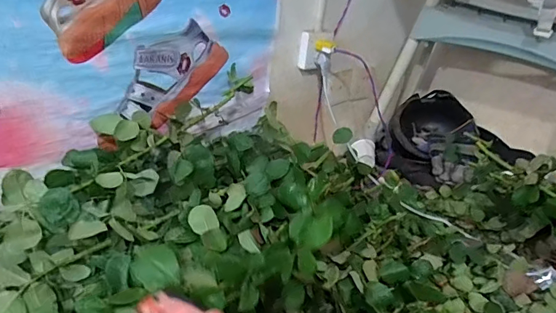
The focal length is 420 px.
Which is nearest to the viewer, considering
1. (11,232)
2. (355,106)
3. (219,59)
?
(11,232)

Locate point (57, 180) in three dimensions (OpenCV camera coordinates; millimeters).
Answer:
(-390, 42, 746)

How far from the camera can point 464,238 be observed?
989 millimetres

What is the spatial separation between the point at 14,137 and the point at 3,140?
0.053 feet

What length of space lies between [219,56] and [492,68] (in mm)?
892

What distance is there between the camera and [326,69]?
106.3cm

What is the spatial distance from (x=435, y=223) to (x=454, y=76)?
0.55 m

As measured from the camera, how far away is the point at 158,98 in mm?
820

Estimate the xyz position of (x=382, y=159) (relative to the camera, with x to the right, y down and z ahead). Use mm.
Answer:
(337, 11, 1359)

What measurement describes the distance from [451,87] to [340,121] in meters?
0.38

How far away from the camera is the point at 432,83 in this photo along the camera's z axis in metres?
1.46

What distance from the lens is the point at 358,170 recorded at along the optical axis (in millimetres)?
1045

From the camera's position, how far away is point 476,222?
1050 mm

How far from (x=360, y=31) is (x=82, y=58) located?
0.83m

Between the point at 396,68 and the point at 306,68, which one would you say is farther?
the point at 396,68

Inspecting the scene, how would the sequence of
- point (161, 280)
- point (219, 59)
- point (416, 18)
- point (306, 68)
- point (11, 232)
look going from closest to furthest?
1. point (161, 280)
2. point (11, 232)
3. point (219, 59)
4. point (306, 68)
5. point (416, 18)

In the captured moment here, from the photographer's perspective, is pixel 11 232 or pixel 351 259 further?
pixel 351 259

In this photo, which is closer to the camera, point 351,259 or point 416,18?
point 351,259

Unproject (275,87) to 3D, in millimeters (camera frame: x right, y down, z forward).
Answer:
(-7, -168, 1027)

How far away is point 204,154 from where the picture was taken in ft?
2.30

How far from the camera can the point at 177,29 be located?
30.99 inches

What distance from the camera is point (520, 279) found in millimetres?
853

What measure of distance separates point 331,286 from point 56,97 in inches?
21.37
